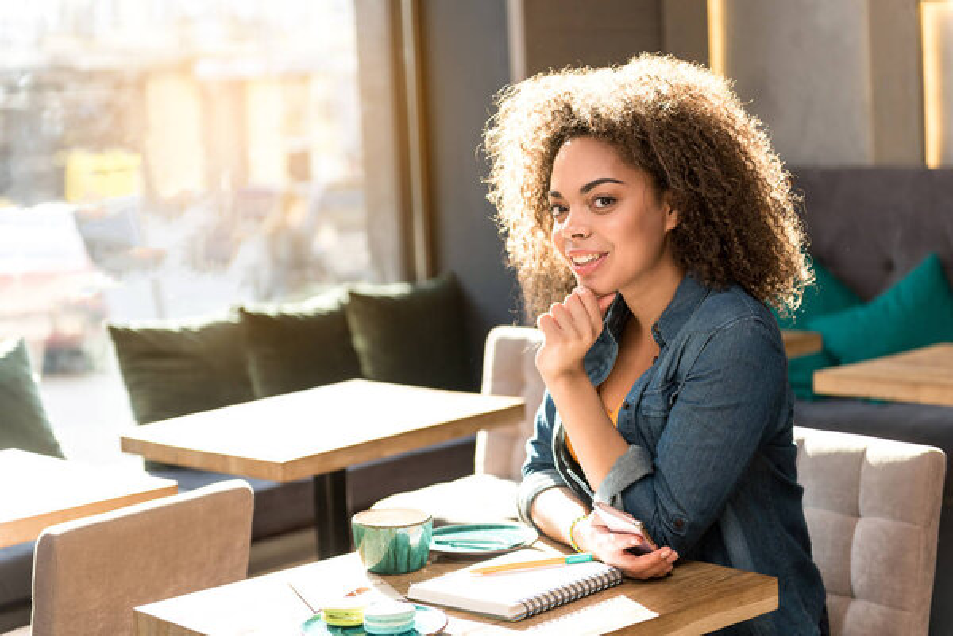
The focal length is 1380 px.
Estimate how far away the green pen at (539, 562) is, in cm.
163.9
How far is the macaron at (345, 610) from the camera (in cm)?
144.8
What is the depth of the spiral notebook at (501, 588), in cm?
154.4
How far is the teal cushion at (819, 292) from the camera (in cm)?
467.6
